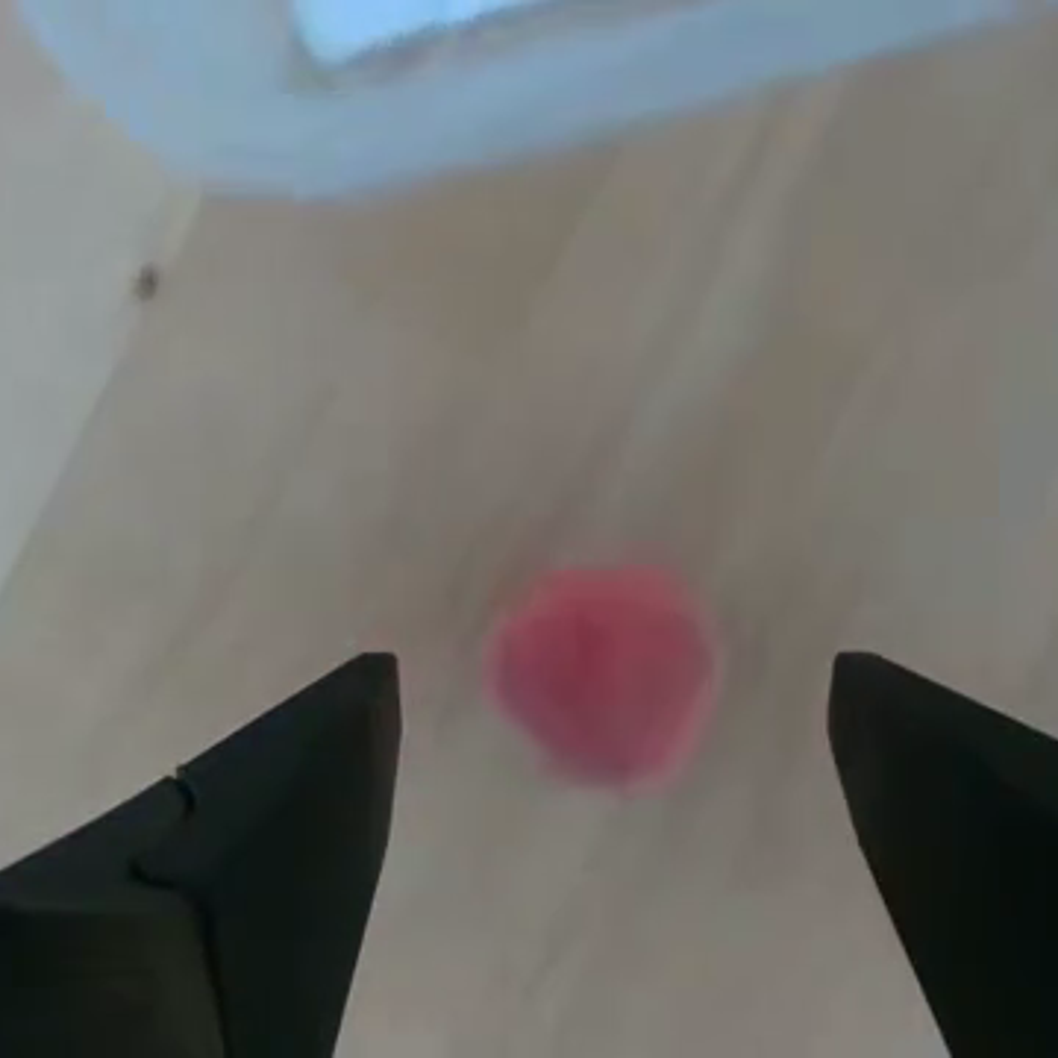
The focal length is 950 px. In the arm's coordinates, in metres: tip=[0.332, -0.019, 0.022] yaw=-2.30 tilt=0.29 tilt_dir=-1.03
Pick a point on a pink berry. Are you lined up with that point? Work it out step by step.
Pink berry: at (598, 653)
Going straight down, the gripper lands at: (588, 653)
Error right in the image ≈ 0.001 m
Error up in the image ≈ 0.000 m
Image right, in the arm's axes = (cos(yaw), sin(yaw)) = (cos(-2.30), sin(-2.30)) = (-0.666, -0.746)
Image up, in the arm's axes = (-sin(yaw), cos(yaw)) = (0.746, -0.666)
Move = error right × image right + error up × image up = 0.001 × (-0.666, -0.746) + 0.000 × (0.746, -0.666) = (-0.001, -0.001) m
Goal = tip + move = (0.332, -0.019) + (-0.001, -0.001) = (0.331, -0.020) m
Length of the move = √((-0.001)² + (-0.001)²) = 0.001 m
Lined up (within 0.02 m)? 0.001 < 0.02, so yes
